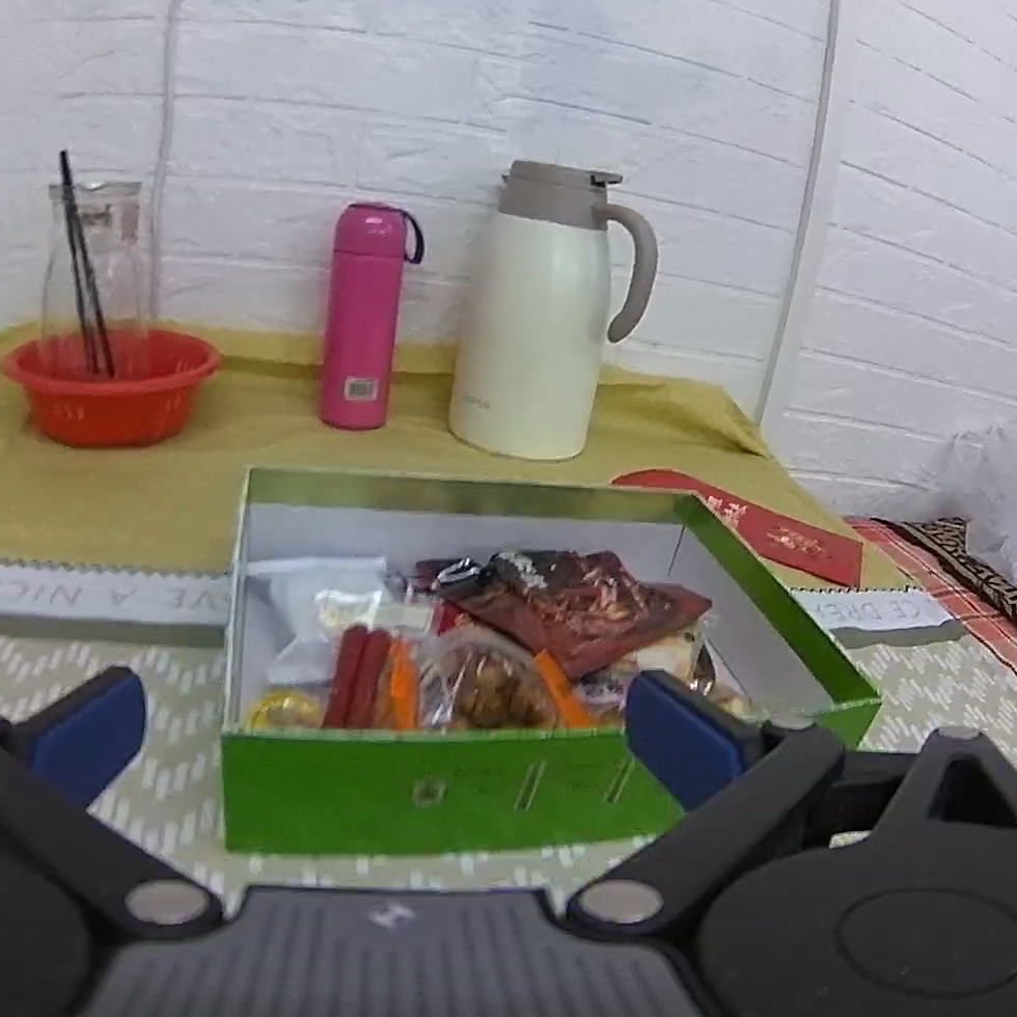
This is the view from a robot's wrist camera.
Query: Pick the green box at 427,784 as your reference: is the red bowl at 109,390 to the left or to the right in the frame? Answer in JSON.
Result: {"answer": "left"}
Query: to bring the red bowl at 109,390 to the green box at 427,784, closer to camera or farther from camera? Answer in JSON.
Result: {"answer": "closer"}
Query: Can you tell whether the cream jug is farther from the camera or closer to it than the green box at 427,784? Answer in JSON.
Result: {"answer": "farther"}
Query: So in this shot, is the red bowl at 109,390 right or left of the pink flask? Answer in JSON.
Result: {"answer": "left"}
